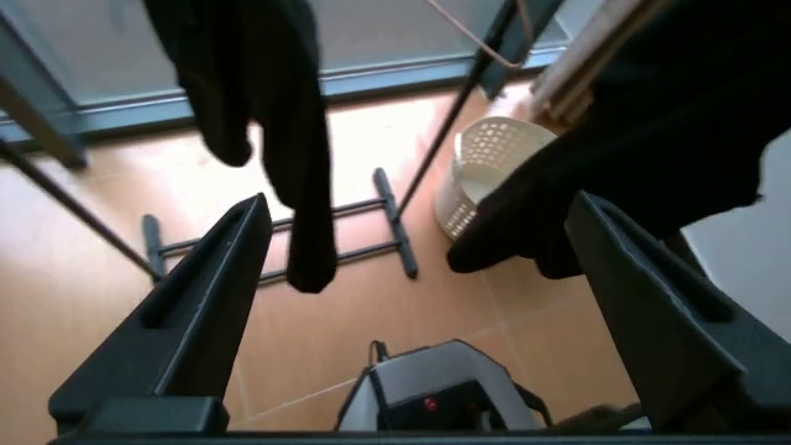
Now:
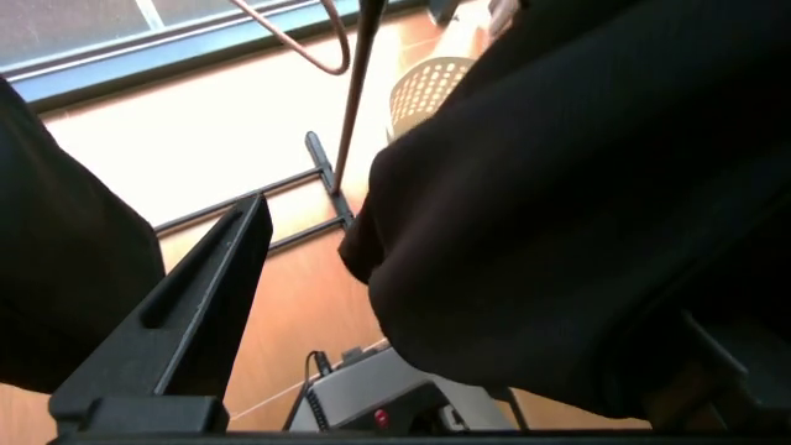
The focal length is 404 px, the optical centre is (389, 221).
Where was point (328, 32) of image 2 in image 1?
[396, 95]
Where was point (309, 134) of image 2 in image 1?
[378, 169]
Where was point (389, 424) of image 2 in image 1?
[438, 411]
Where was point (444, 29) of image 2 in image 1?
[491, 104]
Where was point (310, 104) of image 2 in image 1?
[380, 147]
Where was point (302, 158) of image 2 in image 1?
[368, 189]
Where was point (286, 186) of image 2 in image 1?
[352, 210]
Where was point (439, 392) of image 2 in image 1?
[481, 390]
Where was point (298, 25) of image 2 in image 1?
[379, 84]
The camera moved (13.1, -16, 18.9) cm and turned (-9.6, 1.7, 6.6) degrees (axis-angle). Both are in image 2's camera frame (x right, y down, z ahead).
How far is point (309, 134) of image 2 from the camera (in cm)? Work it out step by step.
In image 1: (378, 169)
Lens distortion: small
Corrected for the turn = (378, 169) rotated by (9.6, -1.7, -6.6) degrees = (355, 100)
Shift in x = 355 - 309 = 46 px
Pixels from centre = 355 - 389 = -34 px
Depth = (focal length · move right - pixels from centre · move ahead) / shift = (404 · 13.1 - (-34) · 18.9) / 46 = (5292.4 - (-642.6)) / 46 = 5935 / 46 = 129.0 cm
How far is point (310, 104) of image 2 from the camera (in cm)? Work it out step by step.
In image 1: (380, 147)
Lens distortion: small
Corrected for the turn = (380, 147) rotated by (9.6, -1.7, -6.6) degrees = (354, 76)
Shift in x = 354 - 310 = 44 px
Pixels from centre = 354 - 389 = -35 px
Depth = (focal length · move right - pixels from centre · move ahead) / shift = (404 · 13.1 - (-35) · 18.9) / 44 = (5292.4 - (-661.5)) / 44 = 5953.9 / 44 = 135.3 cm
